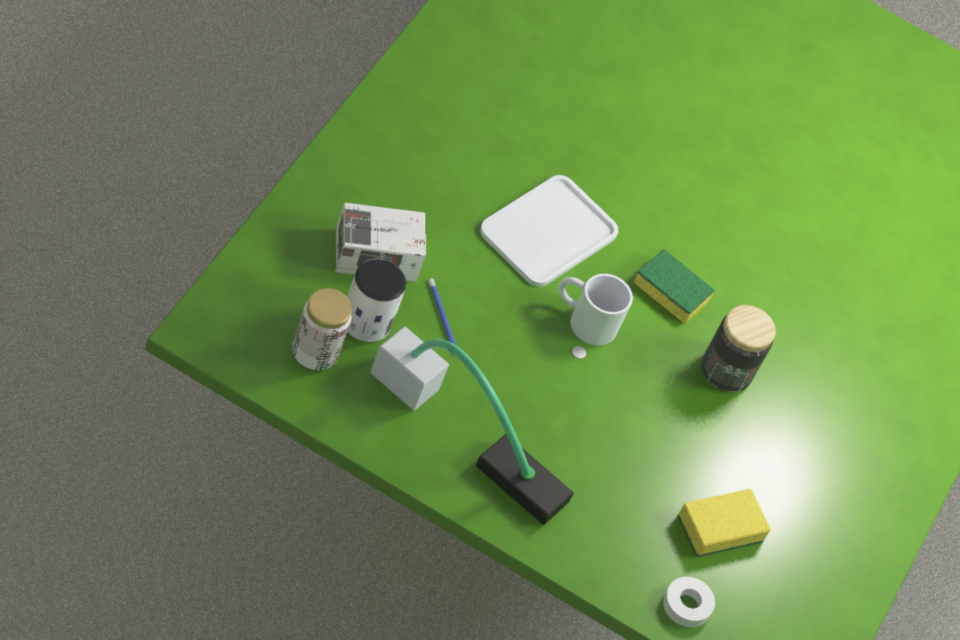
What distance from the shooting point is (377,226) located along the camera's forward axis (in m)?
3.800

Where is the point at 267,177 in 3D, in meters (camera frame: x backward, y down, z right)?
(-4.770, -0.259, -0.387)

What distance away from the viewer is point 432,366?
3674 mm

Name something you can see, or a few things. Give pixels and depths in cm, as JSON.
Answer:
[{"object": "pencil", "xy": [441, 311], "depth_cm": 381.3}, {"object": "tray", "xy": [549, 230], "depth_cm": 395.5}]

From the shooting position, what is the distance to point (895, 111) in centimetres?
427.9

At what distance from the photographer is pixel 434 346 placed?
3598mm

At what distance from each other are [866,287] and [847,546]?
0.481 metres

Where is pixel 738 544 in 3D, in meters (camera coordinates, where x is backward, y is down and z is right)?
(-3.691, 0.316, 0.364)

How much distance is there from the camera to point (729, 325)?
148.80 inches

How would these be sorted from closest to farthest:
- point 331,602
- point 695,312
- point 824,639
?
point 824,639 < point 695,312 < point 331,602

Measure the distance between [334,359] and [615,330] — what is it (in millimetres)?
429

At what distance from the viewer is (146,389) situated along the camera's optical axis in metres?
4.442

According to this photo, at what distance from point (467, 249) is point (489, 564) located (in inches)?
28.34

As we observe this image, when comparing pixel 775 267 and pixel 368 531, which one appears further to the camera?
pixel 368 531

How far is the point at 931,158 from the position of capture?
166.79 inches

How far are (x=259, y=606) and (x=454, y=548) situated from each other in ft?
1.178

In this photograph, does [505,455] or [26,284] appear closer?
[505,455]

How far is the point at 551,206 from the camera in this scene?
3984mm
